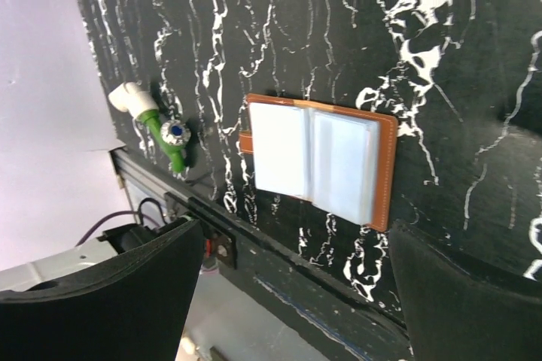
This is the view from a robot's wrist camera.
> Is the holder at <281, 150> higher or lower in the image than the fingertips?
Higher.
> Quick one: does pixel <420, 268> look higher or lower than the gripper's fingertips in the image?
Lower.
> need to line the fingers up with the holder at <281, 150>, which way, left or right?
left
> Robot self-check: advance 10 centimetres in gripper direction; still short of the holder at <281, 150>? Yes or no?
Yes.
